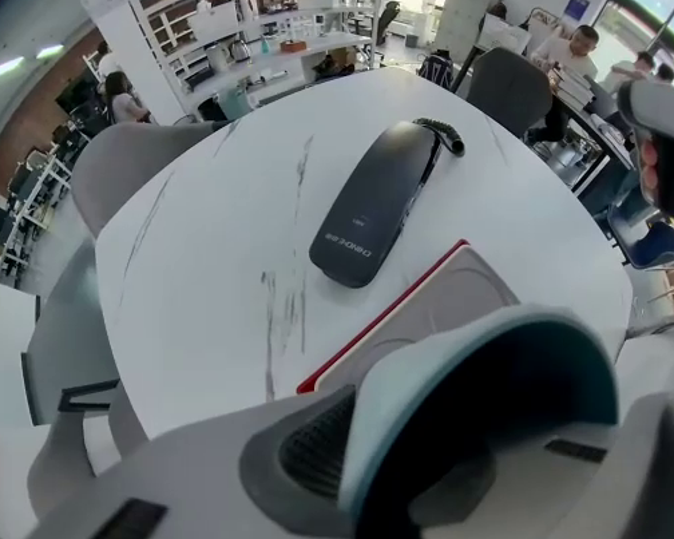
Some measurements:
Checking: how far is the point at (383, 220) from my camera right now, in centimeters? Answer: 14.1
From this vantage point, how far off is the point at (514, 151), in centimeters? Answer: 24.7
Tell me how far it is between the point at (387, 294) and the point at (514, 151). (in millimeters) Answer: 351
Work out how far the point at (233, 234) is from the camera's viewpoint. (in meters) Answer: 0.207
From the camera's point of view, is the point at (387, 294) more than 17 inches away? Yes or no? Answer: No.
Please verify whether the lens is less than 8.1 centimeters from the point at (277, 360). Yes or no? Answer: No.
